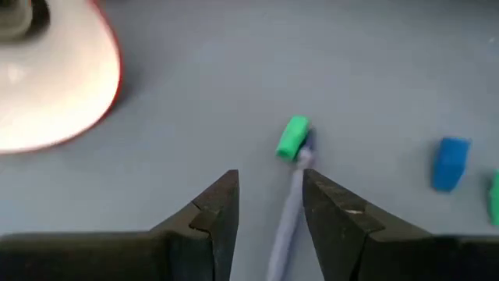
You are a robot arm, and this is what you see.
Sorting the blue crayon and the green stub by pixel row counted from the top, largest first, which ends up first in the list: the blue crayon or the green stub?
the blue crayon

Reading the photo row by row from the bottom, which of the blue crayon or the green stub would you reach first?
the blue crayon

